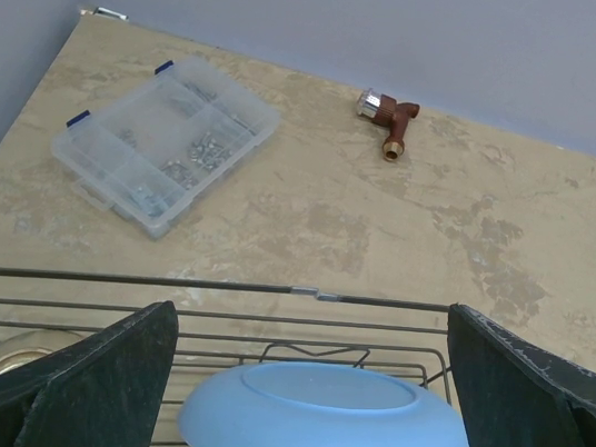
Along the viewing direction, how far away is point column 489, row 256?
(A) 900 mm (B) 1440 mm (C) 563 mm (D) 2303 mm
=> (C)
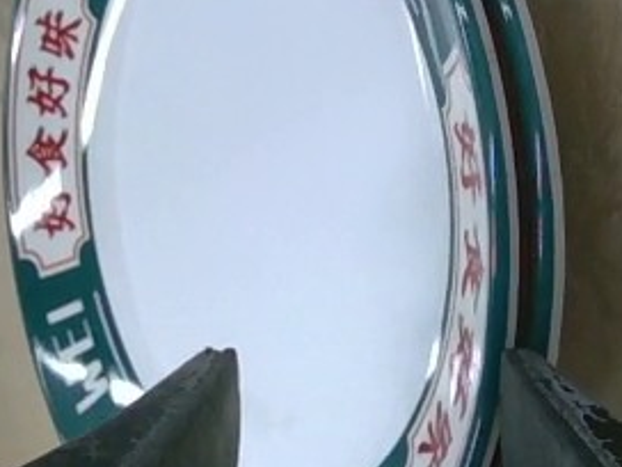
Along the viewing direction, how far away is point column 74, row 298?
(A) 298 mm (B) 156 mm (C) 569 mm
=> (A)
